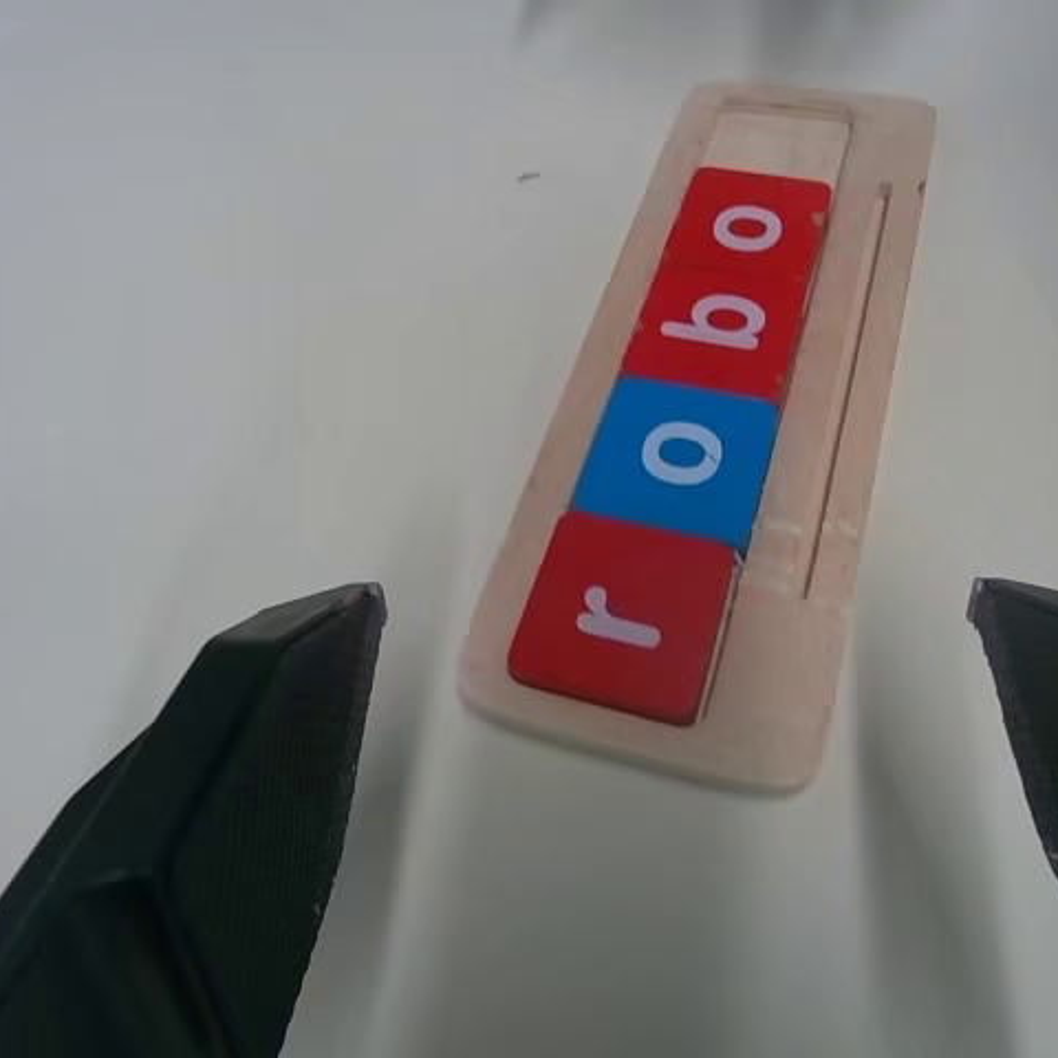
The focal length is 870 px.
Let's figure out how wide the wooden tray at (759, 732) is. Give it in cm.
around 5.8 cm
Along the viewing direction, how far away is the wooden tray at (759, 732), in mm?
around 131 mm
